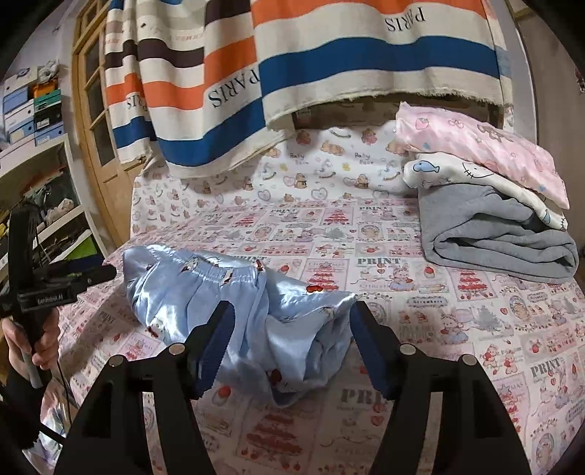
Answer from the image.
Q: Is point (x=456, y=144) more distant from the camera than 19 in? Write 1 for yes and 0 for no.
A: 0
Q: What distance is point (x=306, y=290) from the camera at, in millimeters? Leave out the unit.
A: 202
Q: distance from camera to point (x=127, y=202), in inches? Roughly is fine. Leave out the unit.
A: 38
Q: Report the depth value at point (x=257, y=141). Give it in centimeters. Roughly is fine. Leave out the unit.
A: 43
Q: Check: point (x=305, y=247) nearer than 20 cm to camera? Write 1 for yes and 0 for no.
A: 0
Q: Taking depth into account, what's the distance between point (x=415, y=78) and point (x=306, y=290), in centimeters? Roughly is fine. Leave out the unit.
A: 45
